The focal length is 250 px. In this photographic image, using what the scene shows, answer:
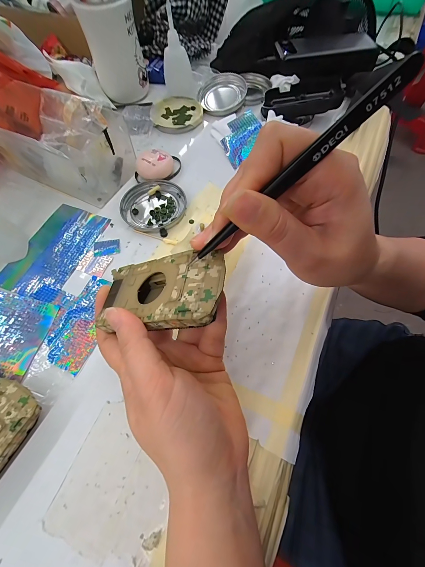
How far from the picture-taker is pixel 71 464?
203 millimetres

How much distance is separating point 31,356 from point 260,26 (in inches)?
23.75

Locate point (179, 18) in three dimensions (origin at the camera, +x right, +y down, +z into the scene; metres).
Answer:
(-0.056, -0.445, 0.424)

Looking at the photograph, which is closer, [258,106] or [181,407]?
[181,407]

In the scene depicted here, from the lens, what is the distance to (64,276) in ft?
0.91

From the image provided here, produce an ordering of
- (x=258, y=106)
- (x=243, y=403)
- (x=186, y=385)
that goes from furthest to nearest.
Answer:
(x=258, y=106) > (x=243, y=403) > (x=186, y=385)

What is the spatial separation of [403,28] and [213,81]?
16.39 inches

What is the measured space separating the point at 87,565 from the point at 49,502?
1.99 inches

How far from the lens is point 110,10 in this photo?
323mm

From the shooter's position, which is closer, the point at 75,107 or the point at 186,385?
the point at 186,385

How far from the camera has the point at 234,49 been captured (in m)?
0.44

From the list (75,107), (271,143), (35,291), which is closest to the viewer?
(271,143)

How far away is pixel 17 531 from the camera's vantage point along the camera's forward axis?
186 millimetres

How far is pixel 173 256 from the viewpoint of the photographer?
0.17 metres

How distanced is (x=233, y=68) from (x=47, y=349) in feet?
1.68

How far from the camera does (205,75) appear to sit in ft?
1.41

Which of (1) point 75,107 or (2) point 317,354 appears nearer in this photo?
(2) point 317,354

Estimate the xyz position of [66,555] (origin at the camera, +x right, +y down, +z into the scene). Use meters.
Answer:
(-0.103, 0.191, 0.178)

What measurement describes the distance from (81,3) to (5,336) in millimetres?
412

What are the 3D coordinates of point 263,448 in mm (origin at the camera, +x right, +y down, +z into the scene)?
(40, 130, 196)

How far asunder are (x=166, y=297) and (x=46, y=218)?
0.839 ft

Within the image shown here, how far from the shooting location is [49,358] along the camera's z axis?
23.9cm

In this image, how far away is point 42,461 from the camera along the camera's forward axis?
20.5cm
